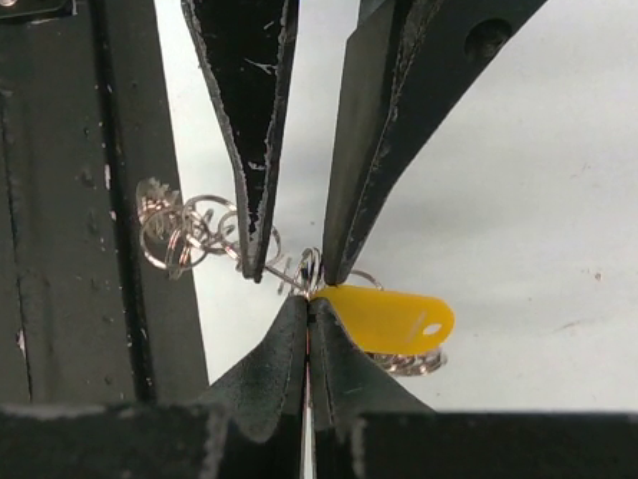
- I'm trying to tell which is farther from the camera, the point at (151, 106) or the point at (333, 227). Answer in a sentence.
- The point at (151, 106) is further away.
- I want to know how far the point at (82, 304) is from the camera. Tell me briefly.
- Roughly 328 mm from the viewpoint.
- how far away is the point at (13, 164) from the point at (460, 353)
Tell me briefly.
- Roughly 295 mm in a straight line.
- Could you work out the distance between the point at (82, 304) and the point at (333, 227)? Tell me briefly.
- Somewhere around 233 mm.
